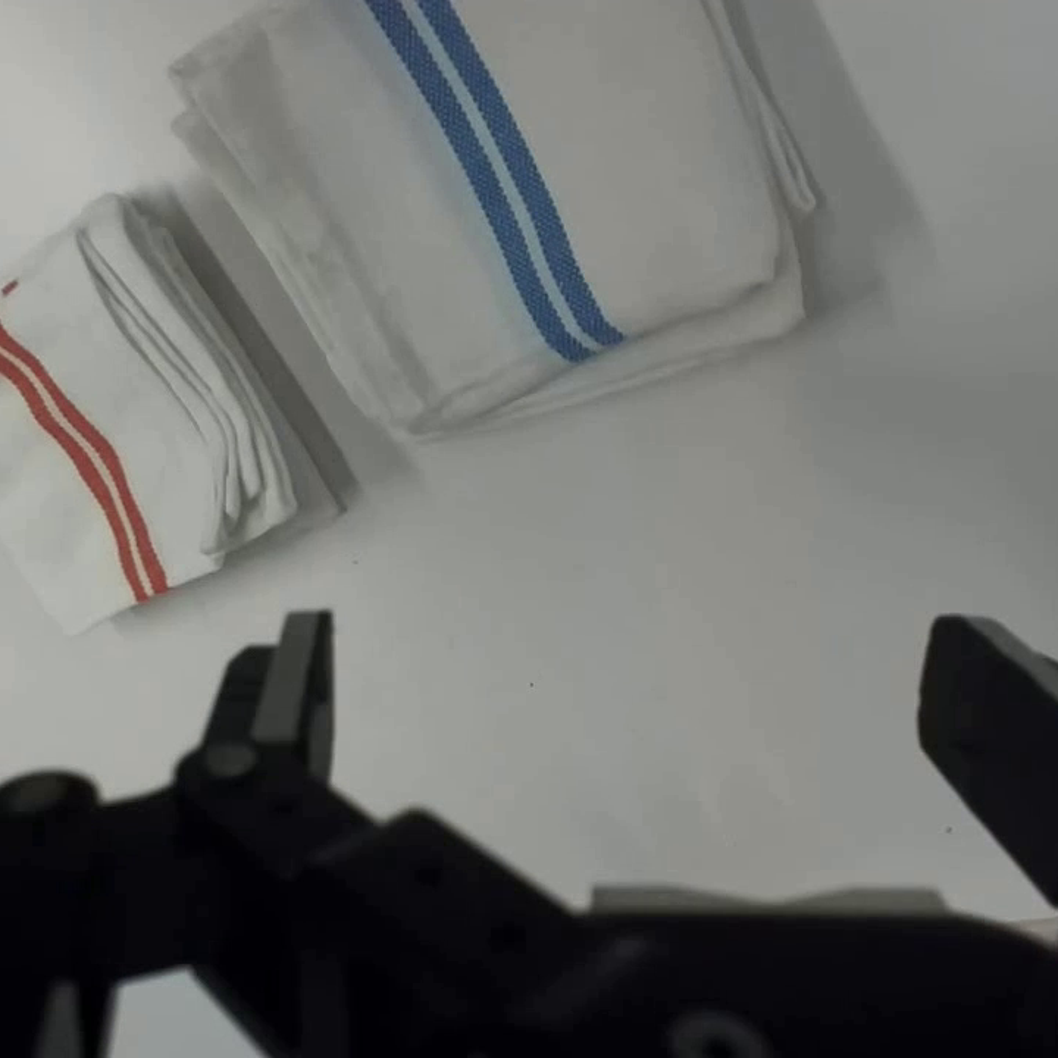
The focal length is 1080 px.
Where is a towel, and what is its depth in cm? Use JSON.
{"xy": [509, 171], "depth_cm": 34.7}
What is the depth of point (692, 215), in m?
0.323
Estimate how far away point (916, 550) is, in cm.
38.8
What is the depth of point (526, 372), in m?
0.376
